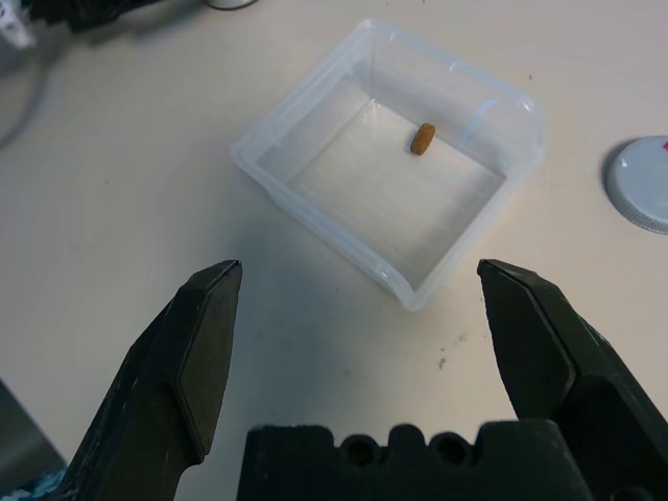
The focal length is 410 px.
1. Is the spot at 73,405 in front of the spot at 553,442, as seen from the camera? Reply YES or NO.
NO
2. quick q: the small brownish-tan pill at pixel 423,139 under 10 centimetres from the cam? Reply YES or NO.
NO
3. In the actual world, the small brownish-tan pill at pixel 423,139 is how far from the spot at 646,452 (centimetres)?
Around 18.5 centimetres
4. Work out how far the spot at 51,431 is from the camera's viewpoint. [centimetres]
Around 20.2 centimetres
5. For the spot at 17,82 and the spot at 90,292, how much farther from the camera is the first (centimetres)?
Around 8.0 centimetres
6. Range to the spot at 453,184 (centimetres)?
Around 22.1 centimetres
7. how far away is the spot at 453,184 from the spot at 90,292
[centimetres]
Around 20.9 centimetres
